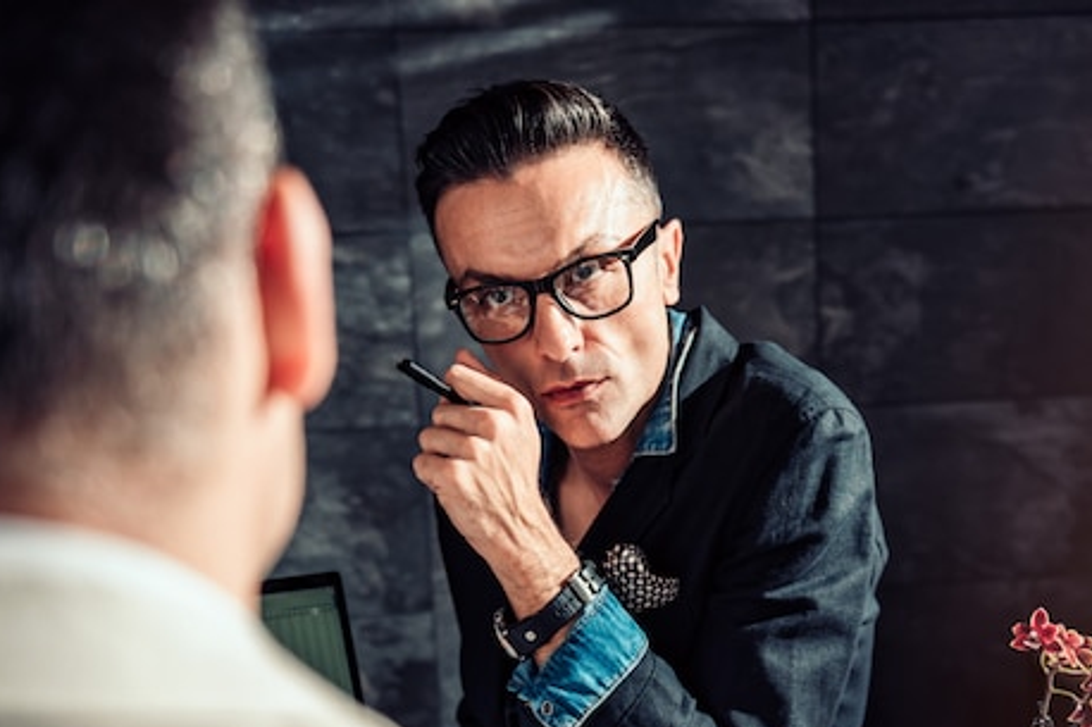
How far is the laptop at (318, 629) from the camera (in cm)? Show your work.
Endpoints: (333, 571), (357, 701)
Physical span ≈ 14.5 cm
Span in pixels = √((357 − 333)² + (701 − 571)²) = 132 px
Focal length ≈ 1290 px
Depth = focal length × physical span / span in pixels = 1290 × 14.5 / 132 = 141.7 cm
